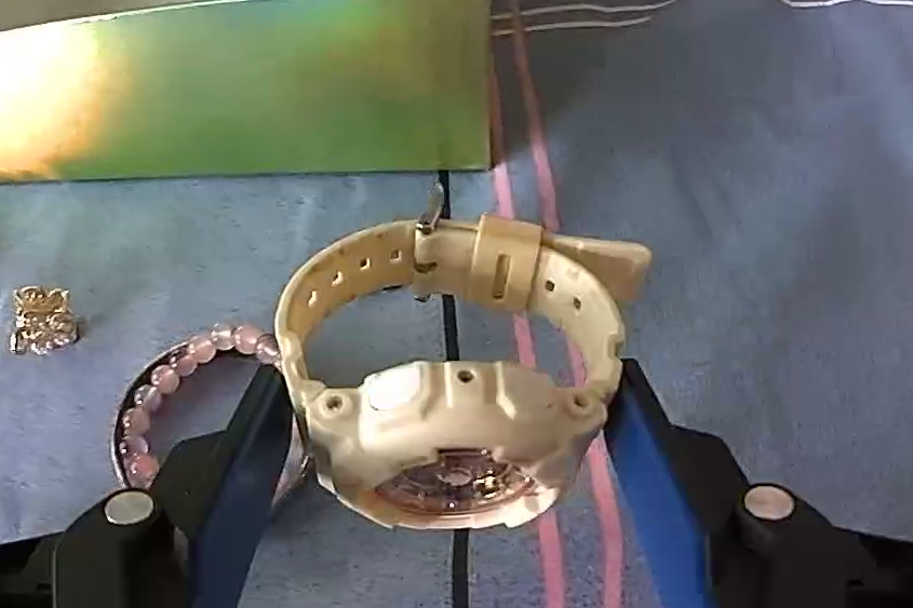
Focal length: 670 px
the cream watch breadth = 0.057 metres
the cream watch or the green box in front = The cream watch
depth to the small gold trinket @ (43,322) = 0.176 metres
